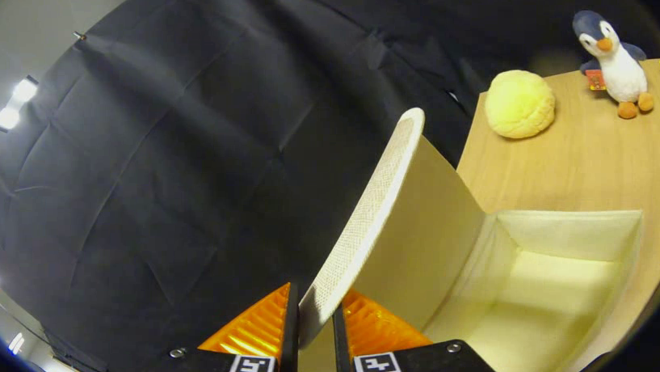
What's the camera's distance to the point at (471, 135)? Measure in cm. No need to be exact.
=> Looks like 62 cm.
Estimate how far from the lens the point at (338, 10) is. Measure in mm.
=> Maybe 800 mm.
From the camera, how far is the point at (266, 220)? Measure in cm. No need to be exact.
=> 79 cm.
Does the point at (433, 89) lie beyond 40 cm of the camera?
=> Yes
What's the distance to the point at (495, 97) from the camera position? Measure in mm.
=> Its depth is about 455 mm.
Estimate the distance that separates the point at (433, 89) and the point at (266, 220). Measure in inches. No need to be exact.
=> roughly 32 in
